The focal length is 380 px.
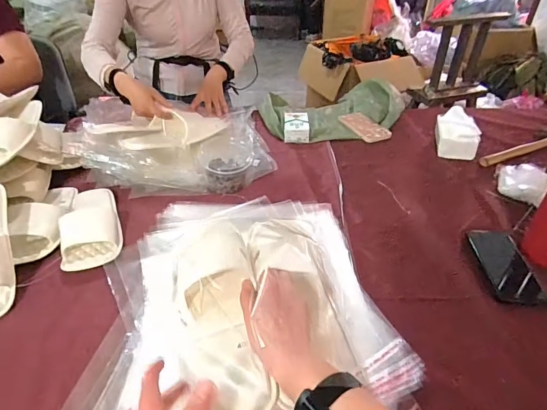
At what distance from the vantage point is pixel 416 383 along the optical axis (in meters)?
0.470

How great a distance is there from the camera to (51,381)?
1.616ft

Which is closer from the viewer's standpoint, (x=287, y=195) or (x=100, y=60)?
(x=287, y=195)

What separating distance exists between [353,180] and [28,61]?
107.5cm

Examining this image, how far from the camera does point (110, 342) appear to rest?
1.714 ft

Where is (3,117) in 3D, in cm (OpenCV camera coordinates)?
(-53.8, -17.5, 75.3)

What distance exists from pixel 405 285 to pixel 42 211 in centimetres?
68.8

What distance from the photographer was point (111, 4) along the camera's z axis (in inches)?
43.63

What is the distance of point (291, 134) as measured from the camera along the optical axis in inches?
40.88

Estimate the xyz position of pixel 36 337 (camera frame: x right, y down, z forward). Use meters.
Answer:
(-0.339, 0.190, 0.541)

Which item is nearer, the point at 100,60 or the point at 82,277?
the point at 82,277

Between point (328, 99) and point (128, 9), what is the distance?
1.419m

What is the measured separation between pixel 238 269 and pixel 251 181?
1.331 feet

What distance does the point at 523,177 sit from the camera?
2.843 feet

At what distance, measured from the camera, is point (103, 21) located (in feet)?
3.624

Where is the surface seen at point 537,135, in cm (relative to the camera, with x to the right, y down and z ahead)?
(82.9, -21.8, 118.5)

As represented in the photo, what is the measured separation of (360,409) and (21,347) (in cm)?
47.3

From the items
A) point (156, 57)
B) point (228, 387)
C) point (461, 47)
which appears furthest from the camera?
point (461, 47)

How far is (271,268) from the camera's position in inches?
18.60

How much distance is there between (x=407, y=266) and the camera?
2.237 feet

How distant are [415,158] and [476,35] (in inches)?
46.65

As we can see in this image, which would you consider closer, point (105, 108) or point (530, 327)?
point (530, 327)

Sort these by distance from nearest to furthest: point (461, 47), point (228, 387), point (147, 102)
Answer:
point (228, 387), point (147, 102), point (461, 47)
